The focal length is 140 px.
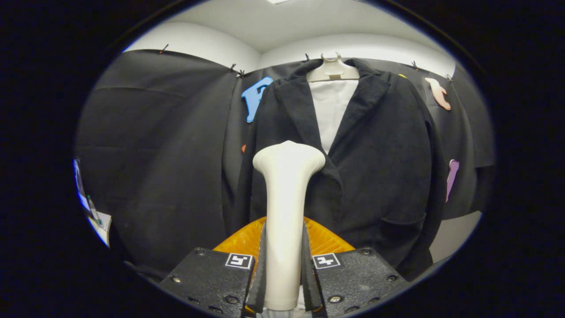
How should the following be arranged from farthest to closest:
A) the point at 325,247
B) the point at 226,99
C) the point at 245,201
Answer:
the point at 226,99 > the point at 245,201 > the point at 325,247

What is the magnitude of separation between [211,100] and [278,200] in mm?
948

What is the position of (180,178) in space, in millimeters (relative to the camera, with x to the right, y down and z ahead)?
(-572, 108, 601)

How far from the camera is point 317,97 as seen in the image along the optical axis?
274 mm

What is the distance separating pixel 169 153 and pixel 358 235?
0.852 metres

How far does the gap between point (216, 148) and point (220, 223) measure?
0.556m

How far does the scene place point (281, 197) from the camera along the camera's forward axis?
124 millimetres

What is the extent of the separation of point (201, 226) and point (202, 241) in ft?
0.402

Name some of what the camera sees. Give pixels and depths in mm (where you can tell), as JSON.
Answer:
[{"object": "white shirt", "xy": [331, 110], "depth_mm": 255}, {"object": "garment steamer", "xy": [286, 212], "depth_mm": 115}, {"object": "pale plastic hanger", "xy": [332, 70]}]

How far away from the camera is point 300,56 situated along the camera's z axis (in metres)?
1.189

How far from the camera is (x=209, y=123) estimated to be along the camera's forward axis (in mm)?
762

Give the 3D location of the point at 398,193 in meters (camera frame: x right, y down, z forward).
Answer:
(0.190, 0.063, 0.179)

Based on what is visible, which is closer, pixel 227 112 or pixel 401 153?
pixel 401 153

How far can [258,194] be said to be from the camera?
0.290 meters

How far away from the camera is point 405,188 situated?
173mm

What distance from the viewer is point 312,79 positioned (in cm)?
29.5

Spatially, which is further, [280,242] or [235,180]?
[235,180]

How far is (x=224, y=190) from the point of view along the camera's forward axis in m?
0.807
